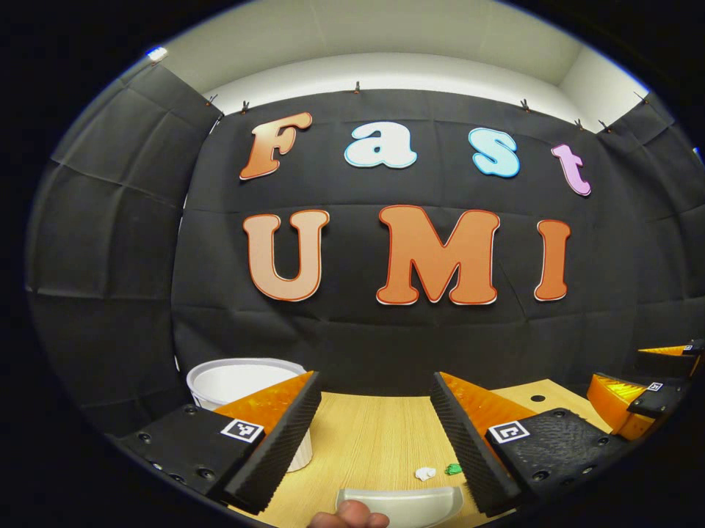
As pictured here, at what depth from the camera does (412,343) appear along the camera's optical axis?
0.56 meters

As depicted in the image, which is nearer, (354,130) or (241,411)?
(241,411)

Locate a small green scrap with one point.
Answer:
[452, 468]

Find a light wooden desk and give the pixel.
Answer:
(374,448)

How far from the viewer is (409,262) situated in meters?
0.57

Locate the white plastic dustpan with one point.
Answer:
(411, 505)

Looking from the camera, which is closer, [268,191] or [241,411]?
[241,411]

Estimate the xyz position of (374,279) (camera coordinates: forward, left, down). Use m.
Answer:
(0.578, -0.053, 0.044)

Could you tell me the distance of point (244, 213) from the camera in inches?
26.76

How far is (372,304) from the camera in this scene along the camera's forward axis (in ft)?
1.87

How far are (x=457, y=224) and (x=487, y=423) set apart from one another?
0.60 metres

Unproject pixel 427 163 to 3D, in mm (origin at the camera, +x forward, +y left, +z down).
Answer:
(647, -228, -359)

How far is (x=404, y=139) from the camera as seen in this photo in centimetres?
67.8

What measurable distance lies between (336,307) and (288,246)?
0.23m

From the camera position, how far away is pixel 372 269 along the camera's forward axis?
1.911 feet

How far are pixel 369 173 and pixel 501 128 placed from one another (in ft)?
2.00

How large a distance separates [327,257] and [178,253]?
51.7cm

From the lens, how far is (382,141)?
26.97 inches

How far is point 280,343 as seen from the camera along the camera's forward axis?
0.58 meters
